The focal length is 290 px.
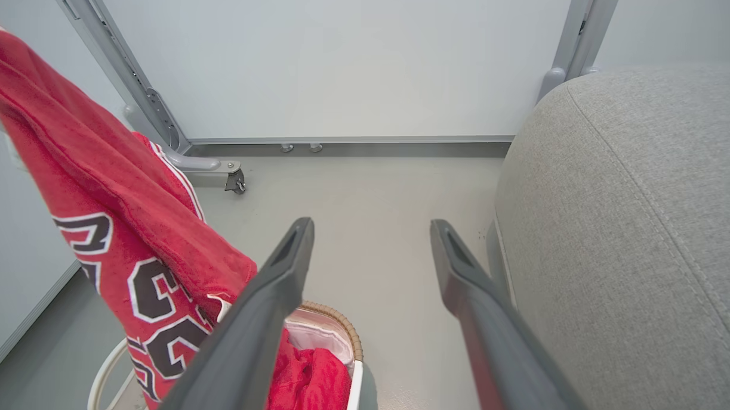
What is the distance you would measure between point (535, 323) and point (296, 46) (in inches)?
27.49

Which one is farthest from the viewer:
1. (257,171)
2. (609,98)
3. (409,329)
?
(257,171)

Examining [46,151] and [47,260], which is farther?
[47,260]

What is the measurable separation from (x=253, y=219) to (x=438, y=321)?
0.518 metres

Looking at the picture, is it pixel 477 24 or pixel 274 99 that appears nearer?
pixel 477 24

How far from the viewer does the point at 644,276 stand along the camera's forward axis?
19.3cm

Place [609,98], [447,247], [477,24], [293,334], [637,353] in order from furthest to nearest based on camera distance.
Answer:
[477,24] > [293,334] > [609,98] > [637,353] > [447,247]

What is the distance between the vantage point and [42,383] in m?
0.490

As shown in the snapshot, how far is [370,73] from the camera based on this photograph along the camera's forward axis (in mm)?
692

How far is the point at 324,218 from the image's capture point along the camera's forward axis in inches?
28.56

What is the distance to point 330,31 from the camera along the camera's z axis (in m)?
0.645

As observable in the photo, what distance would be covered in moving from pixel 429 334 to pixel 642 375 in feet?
1.133

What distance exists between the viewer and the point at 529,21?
0.571 meters

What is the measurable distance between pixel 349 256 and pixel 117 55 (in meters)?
0.762

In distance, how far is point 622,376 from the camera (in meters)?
0.183

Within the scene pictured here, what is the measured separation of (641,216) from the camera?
21.3 centimetres

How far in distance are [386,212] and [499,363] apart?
655 mm

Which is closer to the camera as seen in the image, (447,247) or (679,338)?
(447,247)

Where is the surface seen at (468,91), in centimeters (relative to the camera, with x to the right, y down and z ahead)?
(23.5, -25.8, 68.2)

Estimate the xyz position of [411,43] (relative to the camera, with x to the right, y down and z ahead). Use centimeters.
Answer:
(9.7, -33.9, 63.4)

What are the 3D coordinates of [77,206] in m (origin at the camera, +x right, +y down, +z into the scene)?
(-0.158, 0.000, 0.154)

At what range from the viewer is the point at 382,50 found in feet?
2.149

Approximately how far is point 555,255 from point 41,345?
93.7 cm
